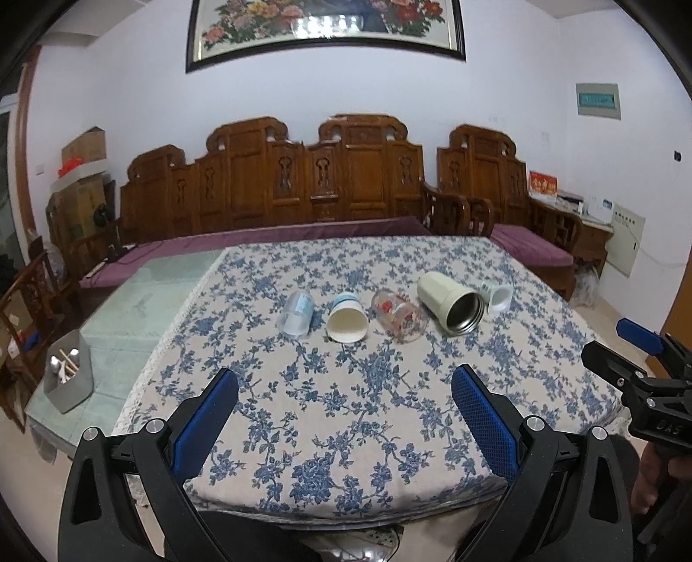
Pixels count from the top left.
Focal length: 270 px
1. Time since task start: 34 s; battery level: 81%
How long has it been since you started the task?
34 seconds
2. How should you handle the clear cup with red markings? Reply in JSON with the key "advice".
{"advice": "Grip it gently around its sides and lift it slowly, as it could crack or roll away."}
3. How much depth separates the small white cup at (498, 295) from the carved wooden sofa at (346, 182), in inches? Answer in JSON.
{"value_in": 36.5}
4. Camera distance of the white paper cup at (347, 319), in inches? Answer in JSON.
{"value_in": 17.3}
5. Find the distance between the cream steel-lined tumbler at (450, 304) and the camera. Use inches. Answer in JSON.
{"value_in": 16.7}
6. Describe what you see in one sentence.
Several cups and tumblers lie on their sides on a table with a floral cloth, with carved wooden seating behind it and black gripper jaws in the foreground.
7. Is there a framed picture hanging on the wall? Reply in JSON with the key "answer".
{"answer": "yes"}
